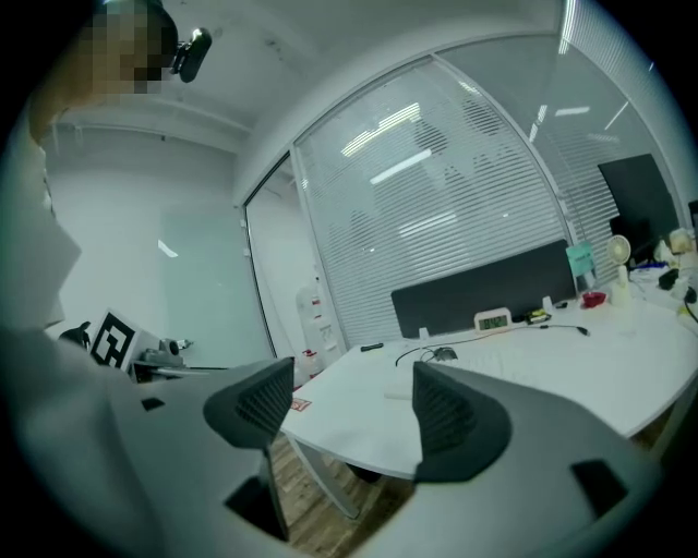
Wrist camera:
Depth to pixel x=440, y=348, please. Tell me briefly.
Judging by eye, pixel x=440, y=348 is 19.8 in from the camera.

Depth to pixel x=317, y=282, please. Tell me briefly.
Judging by eye, pixel x=317, y=282 is 96.1 in from the camera.

Depth to pixel x=386, y=197, please. Tell me briefly.
Judging by eye, pixel x=386, y=197 is 31.4 in from the camera.

Depth to pixel x=465, y=148, please. Tell me briefly.
Judging by eye, pixel x=465, y=148 is 22.3 in from the camera.

Depth to pixel x=335, y=193, please. Tell me briefly.
Judging by eye, pixel x=335, y=193 is 37.6 in from the camera.

